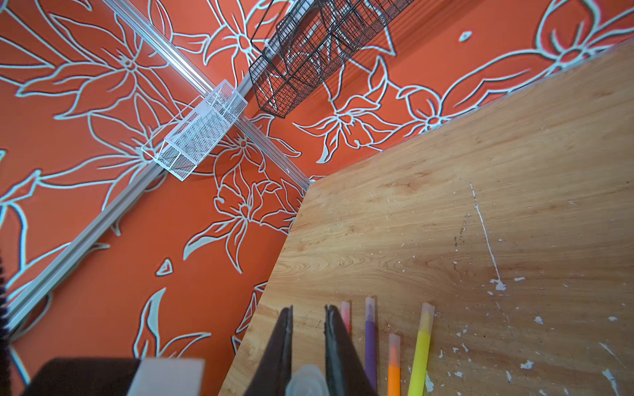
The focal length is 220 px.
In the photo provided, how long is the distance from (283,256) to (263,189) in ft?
0.793

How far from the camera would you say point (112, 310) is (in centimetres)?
48.2

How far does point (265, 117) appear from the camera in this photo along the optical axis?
767 mm

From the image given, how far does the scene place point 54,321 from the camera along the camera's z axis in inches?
16.88

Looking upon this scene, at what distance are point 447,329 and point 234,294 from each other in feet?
1.816

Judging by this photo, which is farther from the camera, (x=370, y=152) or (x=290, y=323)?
(x=370, y=152)

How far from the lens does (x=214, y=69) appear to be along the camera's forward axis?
0.681m

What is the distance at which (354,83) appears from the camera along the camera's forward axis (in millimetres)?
575

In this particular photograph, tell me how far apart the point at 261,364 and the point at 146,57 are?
0.849 meters

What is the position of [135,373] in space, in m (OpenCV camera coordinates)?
(-0.069, 0.066, 0.088)

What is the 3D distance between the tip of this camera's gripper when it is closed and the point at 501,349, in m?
0.275

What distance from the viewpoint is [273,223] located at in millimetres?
798

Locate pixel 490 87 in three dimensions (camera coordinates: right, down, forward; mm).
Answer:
(385, -209, 472)

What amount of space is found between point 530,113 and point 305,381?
22.65 inches

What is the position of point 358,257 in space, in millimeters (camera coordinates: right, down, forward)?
(102, 126, 470)

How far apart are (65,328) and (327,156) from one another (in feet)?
2.442

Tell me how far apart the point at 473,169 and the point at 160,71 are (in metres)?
0.842

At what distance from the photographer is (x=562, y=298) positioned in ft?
0.758

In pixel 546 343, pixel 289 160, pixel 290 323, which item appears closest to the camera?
pixel 290 323

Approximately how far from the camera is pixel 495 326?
25.5cm

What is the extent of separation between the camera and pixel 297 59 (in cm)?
55.5

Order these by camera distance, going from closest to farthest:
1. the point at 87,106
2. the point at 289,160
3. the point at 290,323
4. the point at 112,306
the point at 290,323 → the point at 112,306 → the point at 87,106 → the point at 289,160

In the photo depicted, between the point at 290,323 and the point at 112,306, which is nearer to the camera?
the point at 290,323

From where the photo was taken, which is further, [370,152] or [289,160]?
[289,160]

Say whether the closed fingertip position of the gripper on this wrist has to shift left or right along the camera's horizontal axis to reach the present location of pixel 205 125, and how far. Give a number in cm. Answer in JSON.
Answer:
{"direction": "left", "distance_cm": 26.3}

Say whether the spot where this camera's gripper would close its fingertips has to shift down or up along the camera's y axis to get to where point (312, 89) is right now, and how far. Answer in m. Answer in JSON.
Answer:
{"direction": "up", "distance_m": 0.270}

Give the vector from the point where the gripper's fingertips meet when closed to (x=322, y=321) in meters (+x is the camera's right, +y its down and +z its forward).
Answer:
(0.024, 0.184, 0.339)
